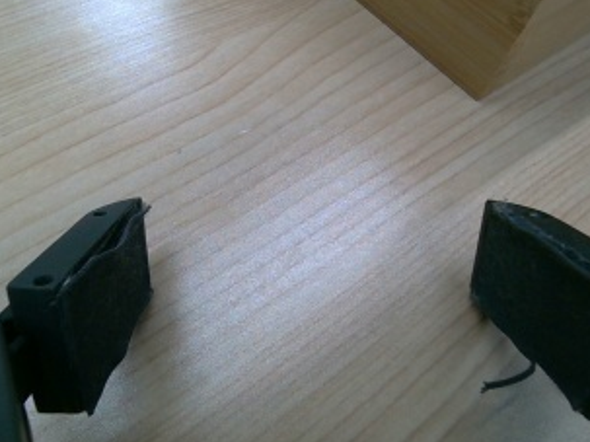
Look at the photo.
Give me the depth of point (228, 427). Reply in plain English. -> Point (228, 427) sits about 8.7 cm away.
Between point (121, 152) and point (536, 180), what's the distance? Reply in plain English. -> 11.5 cm or so.
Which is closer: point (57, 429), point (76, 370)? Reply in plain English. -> The nearer one is point (76, 370).
